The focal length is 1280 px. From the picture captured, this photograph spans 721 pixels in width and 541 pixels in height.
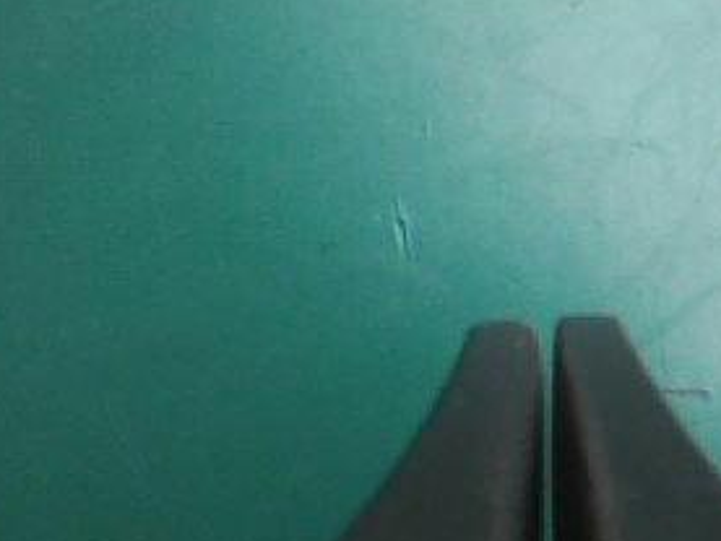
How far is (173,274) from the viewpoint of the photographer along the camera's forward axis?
0.209 metres

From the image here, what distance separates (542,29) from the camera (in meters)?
0.203

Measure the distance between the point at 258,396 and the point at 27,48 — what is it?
0.220 feet

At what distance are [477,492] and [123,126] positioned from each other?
0.136 metres

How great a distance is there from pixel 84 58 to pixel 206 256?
38 mm

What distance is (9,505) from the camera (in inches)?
8.34

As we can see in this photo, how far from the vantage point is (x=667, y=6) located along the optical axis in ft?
0.658

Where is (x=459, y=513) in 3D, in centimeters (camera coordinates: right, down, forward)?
(0.7, 1.6, 8.6)

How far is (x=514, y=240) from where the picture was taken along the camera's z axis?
20.3 cm

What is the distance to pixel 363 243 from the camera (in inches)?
8.11

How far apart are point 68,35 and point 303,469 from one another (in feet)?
0.257

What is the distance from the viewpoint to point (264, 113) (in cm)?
20.8

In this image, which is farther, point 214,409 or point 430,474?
point 214,409

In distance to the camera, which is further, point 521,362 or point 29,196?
point 29,196

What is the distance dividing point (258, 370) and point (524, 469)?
118 millimetres

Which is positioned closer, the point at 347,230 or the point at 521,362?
the point at 521,362

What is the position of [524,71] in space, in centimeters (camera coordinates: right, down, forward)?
(2.6, -3.2, 20.3)

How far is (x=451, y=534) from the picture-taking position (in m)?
0.084

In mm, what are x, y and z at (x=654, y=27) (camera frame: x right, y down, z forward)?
(47, -39, 201)

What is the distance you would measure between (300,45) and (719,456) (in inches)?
3.63

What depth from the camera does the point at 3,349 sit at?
0.697ft
